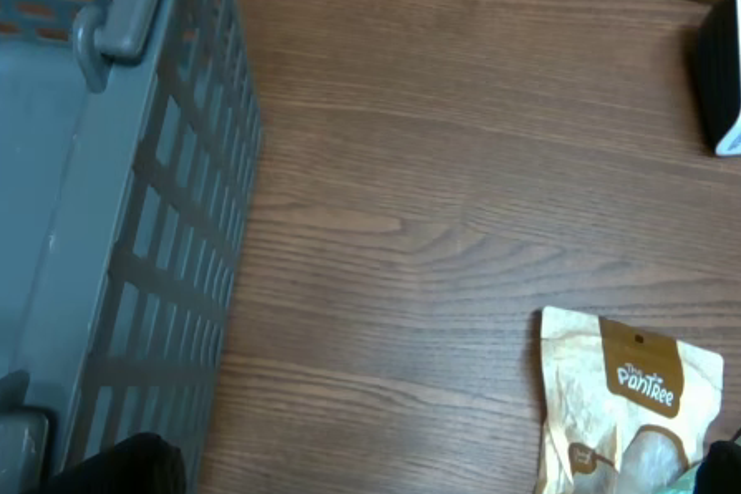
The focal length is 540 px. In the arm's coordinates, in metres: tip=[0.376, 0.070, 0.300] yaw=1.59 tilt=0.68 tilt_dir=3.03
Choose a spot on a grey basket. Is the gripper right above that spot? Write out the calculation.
Grey basket: pixel (80, 150)
Spot straight below the gripper: (388, 412)
Error right in the image ≈ -0.087 m
Error up in the image ≈ 0.072 m
Image right, in the arm's axes = (cos(yaw), sin(yaw)) = (cos(1.59), sin(1.59)) = (-0.019, 1.000)
Image up, in the arm's axes = (-sin(yaw), cos(yaw)) = (-1.000, -0.019)
Move = error right × image right + error up × image up = -0.087 × (-0.019, 1.000) + 0.072 × (-1.000, -0.019) = (-0.070, -0.088) m
New position = tip + move = (0.376, 0.070) + (-0.070, -0.088) = (0.306, -0.018) m
Length of the move = √((-0.070)² + (-0.088)²) = 0.112 m
Lined up (within 0.02 m)? 0.112 ≥ 0.02, so no
